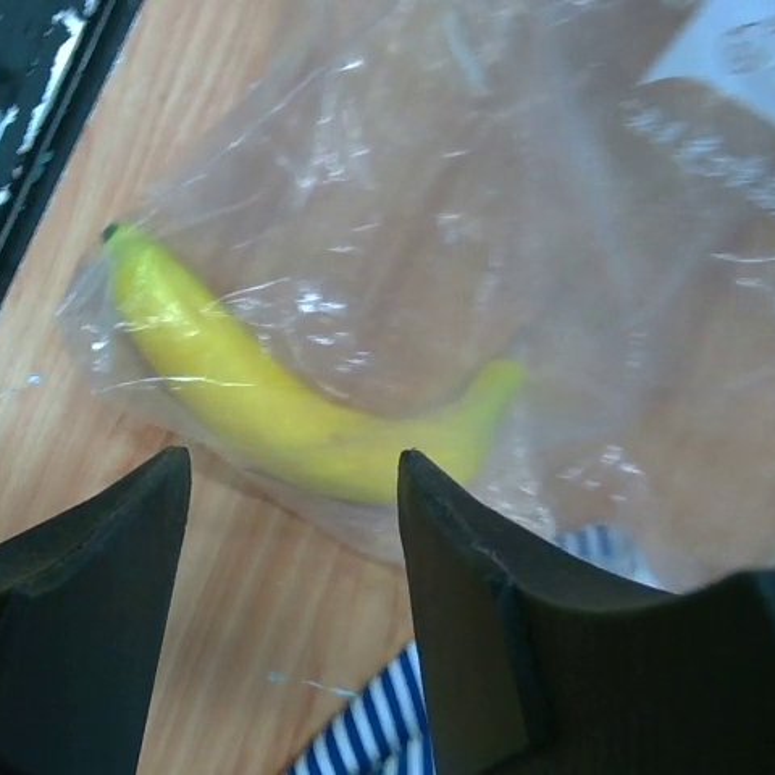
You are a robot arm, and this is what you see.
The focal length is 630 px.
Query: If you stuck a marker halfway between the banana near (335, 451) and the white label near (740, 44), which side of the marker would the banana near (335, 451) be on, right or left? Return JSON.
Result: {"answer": "left"}
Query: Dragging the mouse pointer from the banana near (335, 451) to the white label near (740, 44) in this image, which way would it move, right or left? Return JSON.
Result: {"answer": "right"}
